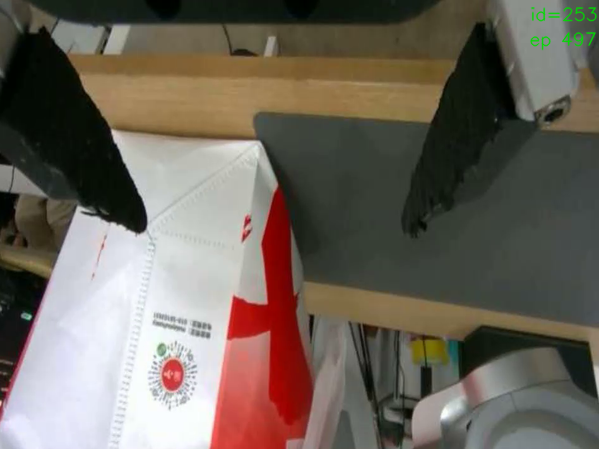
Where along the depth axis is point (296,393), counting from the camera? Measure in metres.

I'd say 0.30 m.

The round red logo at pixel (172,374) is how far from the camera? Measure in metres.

Approximately 0.26 m.

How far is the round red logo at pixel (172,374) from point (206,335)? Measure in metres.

Around 0.04 m, point to point.

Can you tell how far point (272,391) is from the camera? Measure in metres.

It's 0.28 m away.

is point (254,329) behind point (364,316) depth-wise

no

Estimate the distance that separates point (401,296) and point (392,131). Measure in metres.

About 0.38 m, straight-line.

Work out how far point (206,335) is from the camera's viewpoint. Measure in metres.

Roughly 0.27 m.

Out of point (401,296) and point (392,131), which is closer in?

Going with point (392,131).

